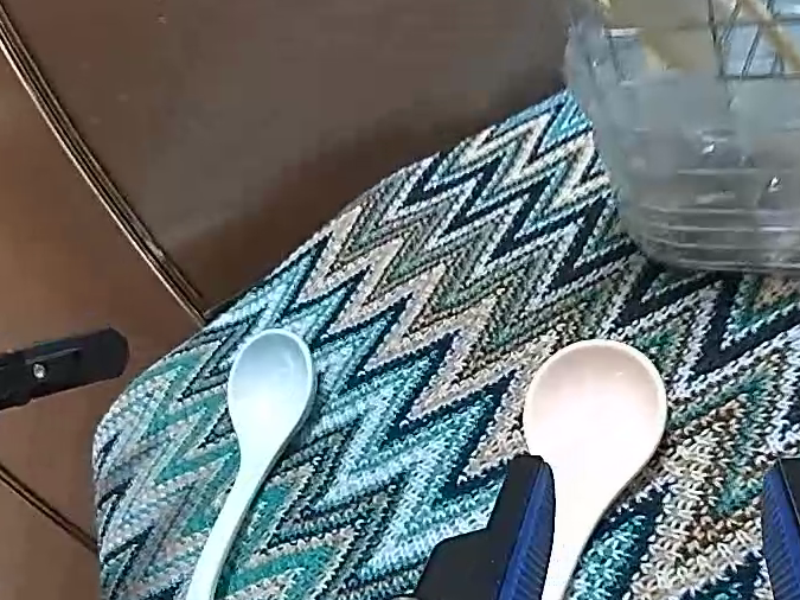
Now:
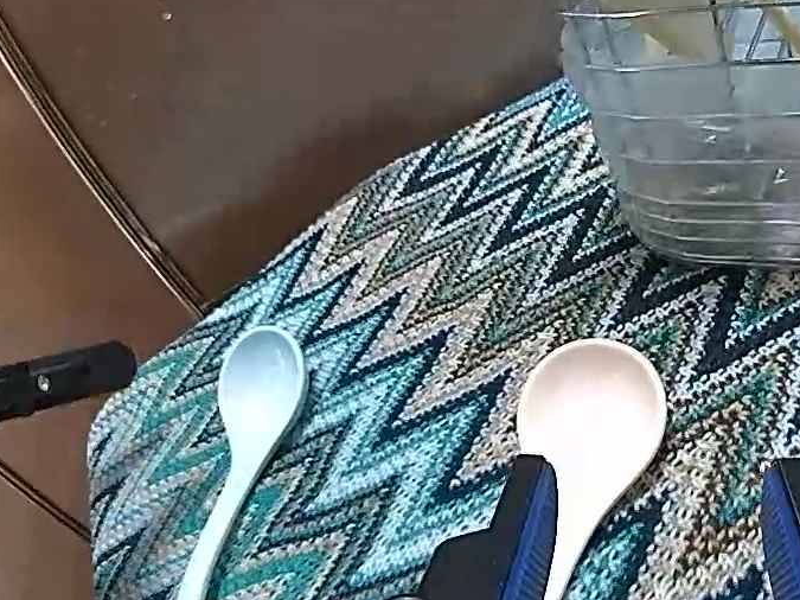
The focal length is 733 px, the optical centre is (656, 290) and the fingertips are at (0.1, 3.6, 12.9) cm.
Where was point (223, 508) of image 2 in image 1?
[232, 505]
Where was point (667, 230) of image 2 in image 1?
[666, 237]
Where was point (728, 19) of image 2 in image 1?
[725, 36]
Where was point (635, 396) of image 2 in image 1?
[636, 395]
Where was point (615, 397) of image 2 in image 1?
[617, 396]
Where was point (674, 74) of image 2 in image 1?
[674, 87]
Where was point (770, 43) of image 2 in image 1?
[765, 58]
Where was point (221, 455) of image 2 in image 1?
[229, 455]
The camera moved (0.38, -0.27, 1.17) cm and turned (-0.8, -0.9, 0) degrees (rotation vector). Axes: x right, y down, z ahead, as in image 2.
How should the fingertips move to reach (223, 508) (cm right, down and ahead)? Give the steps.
In image 1: (232, 505)
Lens distortion: too large to triangulate
Depth by eye ≈ 24.5 cm
Right of the camera ≈ -17.3 cm
Down from the camera ≈ 8.7 cm
Offset = (right, down, depth) - fingertips = (-17.3, 8.7, 24.5) - (0.1, 3.6, 12.9) = (-17.4, 5.1, 11.6) cm
If I closed now, would that point be between the fingertips? no
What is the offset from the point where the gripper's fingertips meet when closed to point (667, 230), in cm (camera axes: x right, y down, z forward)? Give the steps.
In image 1: (666, 237)
Lens distortion: too large to triangulate
Depth by eye ≈ 27.8 cm
Right of the camera = (x - centre x) · depth / focal length = (667 - 656) · 27.8 / 733 = 0.4 cm
Down from the camera = (y - centre y) · depth / focal length = (230 - 290) · 27.8 / 733 = -2.3 cm
Offset = (right, down, depth) - fingertips = (0.4, -2.3, 27.8) - (0.1, 3.6, 12.9) = (0.3, -5.9, 14.9) cm
If I closed now, would that point be between the fingertips? no
